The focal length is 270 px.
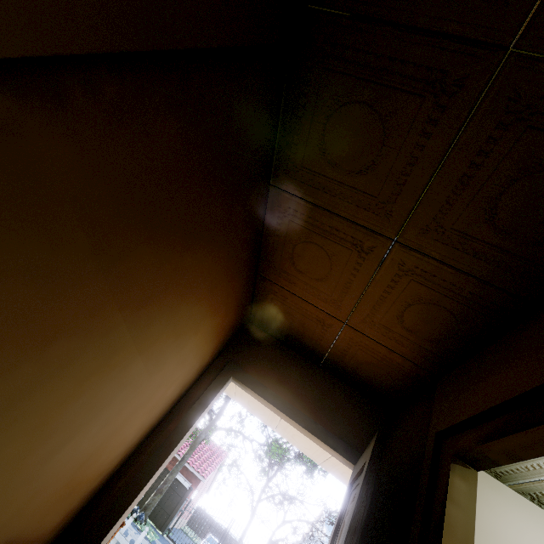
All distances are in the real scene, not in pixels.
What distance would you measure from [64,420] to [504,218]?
2.50 meters

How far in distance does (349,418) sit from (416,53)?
117 inches

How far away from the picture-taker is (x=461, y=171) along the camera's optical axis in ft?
4.59

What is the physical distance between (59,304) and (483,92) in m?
2.03

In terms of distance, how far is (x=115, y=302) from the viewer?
1.31 meters

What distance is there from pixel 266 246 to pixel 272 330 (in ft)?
4.01

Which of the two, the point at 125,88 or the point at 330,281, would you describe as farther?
the point at 330,281

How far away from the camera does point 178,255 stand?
5.08 feet

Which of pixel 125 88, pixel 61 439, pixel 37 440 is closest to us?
pixel 125 88

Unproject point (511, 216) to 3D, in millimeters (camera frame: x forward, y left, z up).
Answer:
(1394, -1226, 285)

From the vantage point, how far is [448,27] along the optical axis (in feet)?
3.76

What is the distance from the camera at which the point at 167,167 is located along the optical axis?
1.18 meters

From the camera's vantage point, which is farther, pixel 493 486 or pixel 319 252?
pixel 493 486

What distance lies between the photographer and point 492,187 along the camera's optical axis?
1368mm

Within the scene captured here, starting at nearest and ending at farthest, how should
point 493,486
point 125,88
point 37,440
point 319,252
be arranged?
point 125,88 < point 37,440 < point 319,252 < point 493,486

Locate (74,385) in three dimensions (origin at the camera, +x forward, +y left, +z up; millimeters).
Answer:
(1342, 975, -560)

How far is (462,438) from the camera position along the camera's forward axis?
1.63 m

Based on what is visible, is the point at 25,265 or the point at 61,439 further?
the point at 61,439

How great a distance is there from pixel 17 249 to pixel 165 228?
0.59 metres

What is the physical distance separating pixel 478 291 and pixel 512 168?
0.75 metres

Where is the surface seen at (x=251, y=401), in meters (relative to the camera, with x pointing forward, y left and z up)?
(5.16, 0.39, -2.46)

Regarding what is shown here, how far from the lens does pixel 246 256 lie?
2.37 meters

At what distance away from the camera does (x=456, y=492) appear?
152cm
